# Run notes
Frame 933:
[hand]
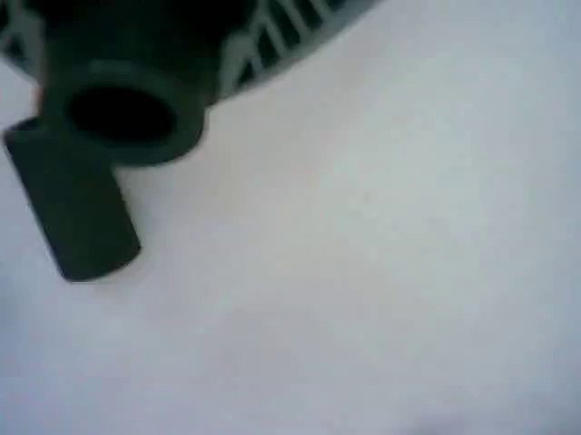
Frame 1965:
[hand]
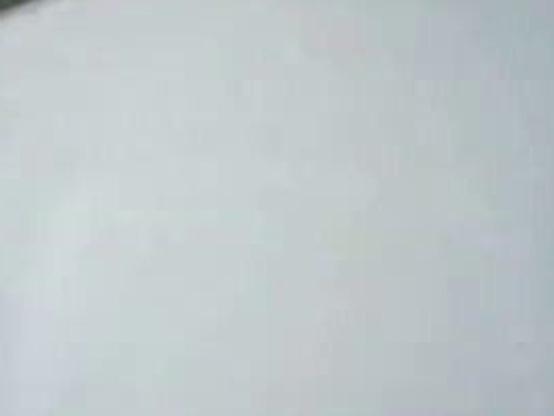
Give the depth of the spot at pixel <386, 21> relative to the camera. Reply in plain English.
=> Around 0.219 m.
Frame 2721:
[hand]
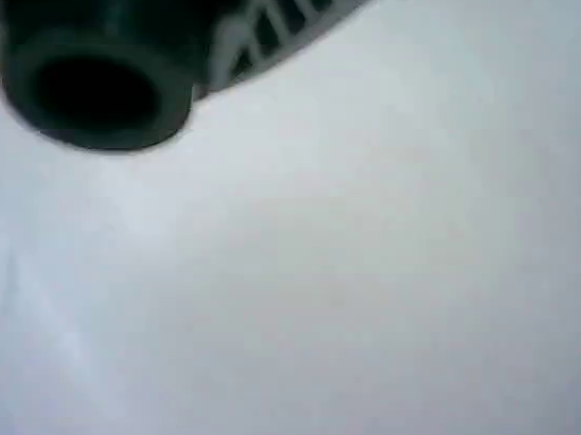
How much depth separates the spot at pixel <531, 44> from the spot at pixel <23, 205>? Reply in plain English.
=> Something like 0.035 m.
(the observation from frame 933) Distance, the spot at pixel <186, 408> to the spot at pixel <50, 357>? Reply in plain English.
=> ~0.068 m
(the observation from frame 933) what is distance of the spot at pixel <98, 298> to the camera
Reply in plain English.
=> Estimated at 0.207 m.
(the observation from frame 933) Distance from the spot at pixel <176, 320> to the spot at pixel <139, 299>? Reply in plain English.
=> approx 0.022 m
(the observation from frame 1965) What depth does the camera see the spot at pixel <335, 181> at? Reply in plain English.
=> Maybe 0.224 m.
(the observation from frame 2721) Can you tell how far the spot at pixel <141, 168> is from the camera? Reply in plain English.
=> I'd say 0.171 m.
